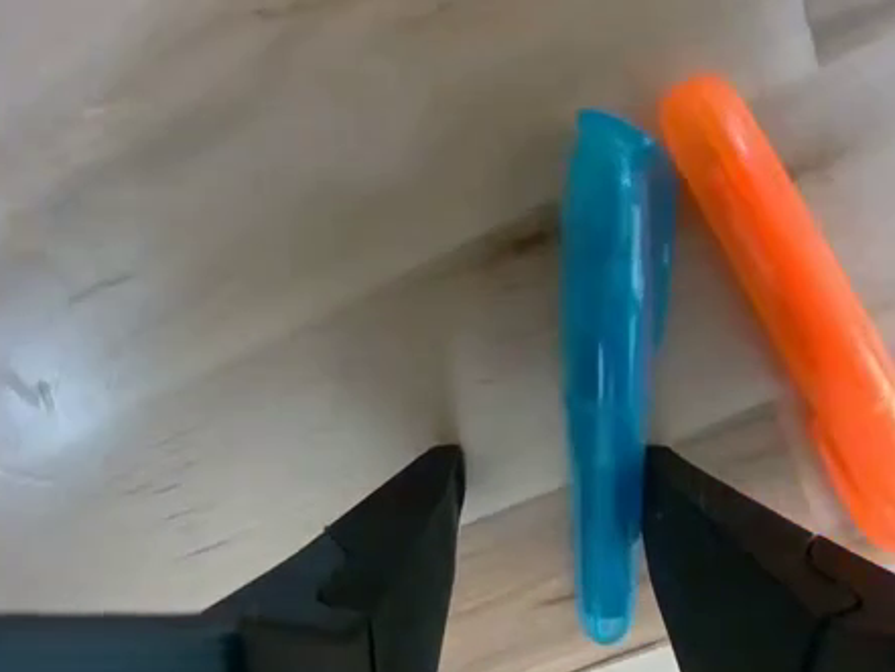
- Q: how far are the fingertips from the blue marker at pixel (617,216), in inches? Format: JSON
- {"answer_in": 2.0}
